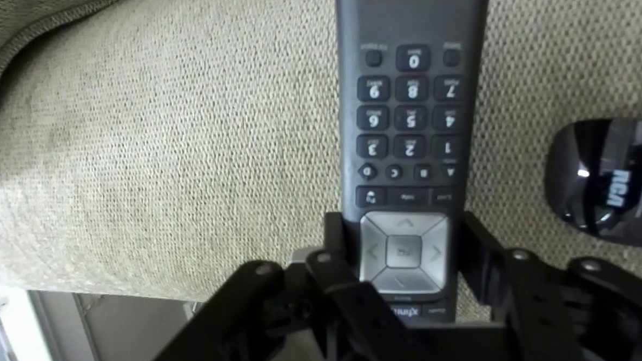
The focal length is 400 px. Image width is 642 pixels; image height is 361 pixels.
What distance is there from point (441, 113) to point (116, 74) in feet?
0.74

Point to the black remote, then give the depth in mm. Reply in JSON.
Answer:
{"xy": [409, 149], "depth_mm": 138}

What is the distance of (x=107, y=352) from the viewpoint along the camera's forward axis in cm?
88.7

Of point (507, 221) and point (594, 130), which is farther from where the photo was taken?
point (507, 221)

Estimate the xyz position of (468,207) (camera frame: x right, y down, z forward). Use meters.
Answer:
(0.071, 0.013, 0.188)

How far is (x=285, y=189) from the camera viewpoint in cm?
22.4

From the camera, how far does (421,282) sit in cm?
15.1

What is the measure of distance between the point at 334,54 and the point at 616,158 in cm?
13.1

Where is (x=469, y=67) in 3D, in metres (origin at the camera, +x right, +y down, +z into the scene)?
(0.048, -0.037, 0.129)

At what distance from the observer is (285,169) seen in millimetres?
220

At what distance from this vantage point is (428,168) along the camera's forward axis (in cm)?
14.0

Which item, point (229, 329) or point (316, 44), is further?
point (316, 44)

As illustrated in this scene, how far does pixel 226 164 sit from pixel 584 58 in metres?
0.18

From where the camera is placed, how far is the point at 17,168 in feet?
0.99

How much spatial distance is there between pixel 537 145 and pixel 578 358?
118 mm

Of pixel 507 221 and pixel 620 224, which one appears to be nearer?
pixel 620 224

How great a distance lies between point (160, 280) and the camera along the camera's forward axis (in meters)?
0.30

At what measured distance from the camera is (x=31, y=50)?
309 millimetres
